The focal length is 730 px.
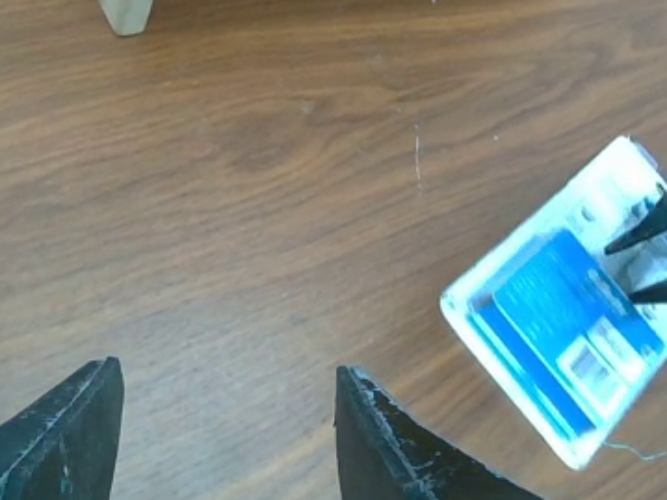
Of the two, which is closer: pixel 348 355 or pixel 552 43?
pixel 348 355

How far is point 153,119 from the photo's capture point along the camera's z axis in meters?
0.335

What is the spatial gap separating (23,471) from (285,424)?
0.224 metres

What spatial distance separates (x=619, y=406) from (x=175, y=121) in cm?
25.9

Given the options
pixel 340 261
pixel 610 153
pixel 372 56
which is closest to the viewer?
pixel 340 261

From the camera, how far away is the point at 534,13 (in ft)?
1.599

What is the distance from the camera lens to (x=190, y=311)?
0.306 m

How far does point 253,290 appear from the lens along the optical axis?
0.322m

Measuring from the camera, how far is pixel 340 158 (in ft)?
1.221

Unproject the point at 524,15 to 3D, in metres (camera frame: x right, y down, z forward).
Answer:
(0.123, -0.151, 0.483)

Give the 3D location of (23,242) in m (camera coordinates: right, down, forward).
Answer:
(-0.127, -0.003, 0.286)

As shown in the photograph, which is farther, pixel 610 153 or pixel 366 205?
pixel 610 153

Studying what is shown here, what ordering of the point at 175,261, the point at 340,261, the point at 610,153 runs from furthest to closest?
the point at 610,153 > the point at 340,261 > the point at 175,261

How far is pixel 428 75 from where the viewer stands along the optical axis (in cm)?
42.3

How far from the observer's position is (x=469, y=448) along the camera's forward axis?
1.100 ft

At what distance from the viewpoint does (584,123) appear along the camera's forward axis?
0.462 m

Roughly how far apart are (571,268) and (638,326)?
47 millimetres

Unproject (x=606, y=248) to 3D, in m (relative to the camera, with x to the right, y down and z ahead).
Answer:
(0.147, -0.001, 0.405)

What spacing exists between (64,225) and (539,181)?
26.6 cm

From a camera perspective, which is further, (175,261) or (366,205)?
(366,205)

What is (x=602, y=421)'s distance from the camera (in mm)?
362

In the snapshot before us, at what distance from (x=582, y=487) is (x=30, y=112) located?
12.18 inches

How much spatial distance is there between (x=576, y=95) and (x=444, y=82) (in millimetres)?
99
